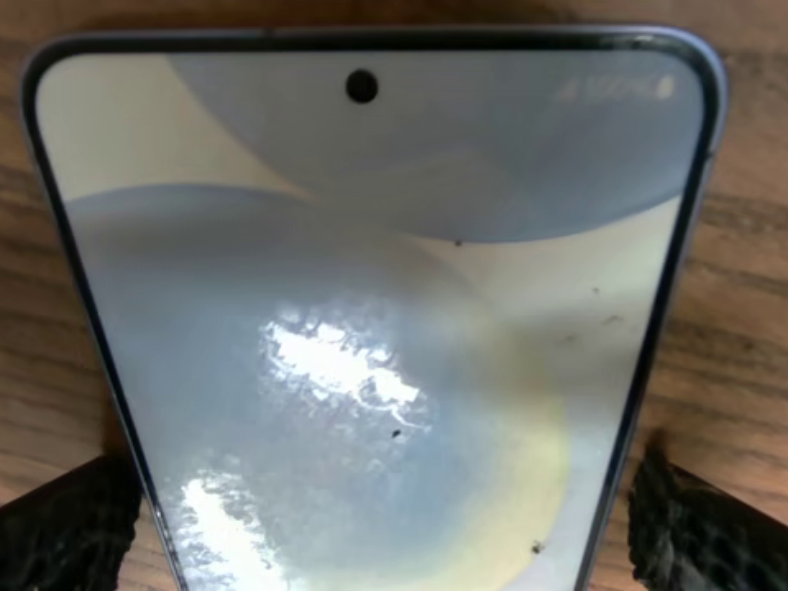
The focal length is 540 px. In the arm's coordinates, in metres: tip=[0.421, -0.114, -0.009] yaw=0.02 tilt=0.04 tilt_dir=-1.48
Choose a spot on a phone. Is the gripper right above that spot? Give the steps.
Phone: at (375, 210)
Going straight down, the gripper lands at: (383, 484)
Offset right in the picture ≈ -0.002 m
Offset up in the picture ≈ 0.051 m
Picture right, in the arm's axes = (cos(yaw), sin(yaw)) = (cos(0.02), sin(0.02)) = (1.000, 0.020)
Picture up, in the arm's axes = (-sin(yaw), cos(yaw)) = (-0.020, 1.000)
Move = offset right * picture right + offset up * picture up = -0.002 * (1.000, 0.020) + 0.051 * (-0.020, 1.000) = (-0.003, 0.051) m
Target = tip + move = (0.421, -0.114) + (-0.003, 0.051) = (0.418, -0.063) m
Distance to move = sqrt((-0.003)^2 + 0.051^2) = 0.051 m
Lined up (within 0.02 m)? 0.051 >= 0.02, so no
